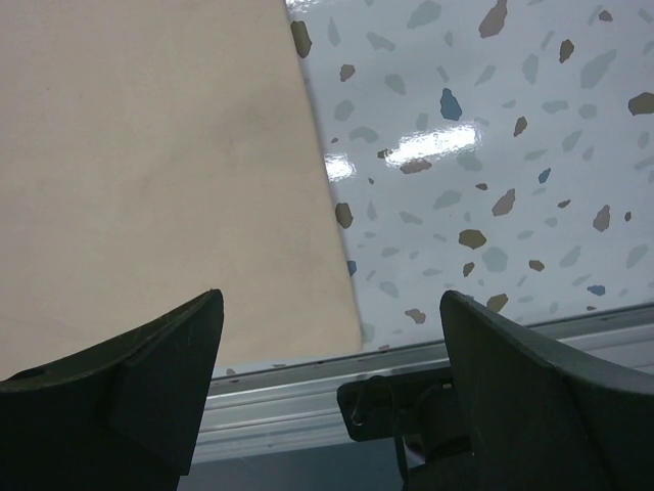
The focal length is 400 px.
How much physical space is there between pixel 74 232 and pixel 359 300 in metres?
0.227

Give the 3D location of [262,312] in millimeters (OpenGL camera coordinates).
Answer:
(-61, -50, -335)

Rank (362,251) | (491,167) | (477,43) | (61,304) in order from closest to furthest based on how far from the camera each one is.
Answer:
(477,43)
(491,167)
(362,251)
(61,304)

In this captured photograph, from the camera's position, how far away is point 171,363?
10.3cm

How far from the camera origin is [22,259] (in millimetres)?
316

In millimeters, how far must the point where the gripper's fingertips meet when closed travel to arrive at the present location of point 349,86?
164

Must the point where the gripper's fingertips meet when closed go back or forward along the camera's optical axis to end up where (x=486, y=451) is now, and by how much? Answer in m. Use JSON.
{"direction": "back", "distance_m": 0.043}

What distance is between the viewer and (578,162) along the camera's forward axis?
10.82 inches

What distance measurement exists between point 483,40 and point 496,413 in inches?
8.91

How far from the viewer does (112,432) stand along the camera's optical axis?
76mm

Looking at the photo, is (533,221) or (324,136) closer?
(324,136)

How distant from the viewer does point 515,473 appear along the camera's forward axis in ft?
0.294

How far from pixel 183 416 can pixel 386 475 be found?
1.271 ft

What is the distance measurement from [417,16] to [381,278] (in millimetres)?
183

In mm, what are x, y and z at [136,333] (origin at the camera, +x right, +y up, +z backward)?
(-50, -21, -101)

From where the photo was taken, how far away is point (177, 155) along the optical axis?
27.5 centimetres

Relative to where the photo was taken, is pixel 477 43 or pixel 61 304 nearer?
pixel 477 43

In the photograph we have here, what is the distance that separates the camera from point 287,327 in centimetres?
34.2

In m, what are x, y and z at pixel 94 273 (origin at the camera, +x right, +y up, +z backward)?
(-0.194, -0.017, -0.321)

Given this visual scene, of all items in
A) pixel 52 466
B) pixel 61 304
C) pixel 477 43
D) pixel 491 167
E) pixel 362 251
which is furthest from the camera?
pixel 61 304

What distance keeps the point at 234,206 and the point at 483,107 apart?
18.3cm

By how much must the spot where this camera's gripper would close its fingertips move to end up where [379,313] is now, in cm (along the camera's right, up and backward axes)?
(3.9, -3.4, -18.8)

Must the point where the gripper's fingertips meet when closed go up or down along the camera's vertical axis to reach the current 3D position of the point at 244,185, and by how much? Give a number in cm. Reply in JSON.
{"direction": "up", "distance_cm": 6.5}

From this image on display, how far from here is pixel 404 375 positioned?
0.365 m

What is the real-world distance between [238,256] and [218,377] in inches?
5.45

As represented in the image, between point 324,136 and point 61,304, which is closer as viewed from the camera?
point 324,136

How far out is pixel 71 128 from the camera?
0.877 ft
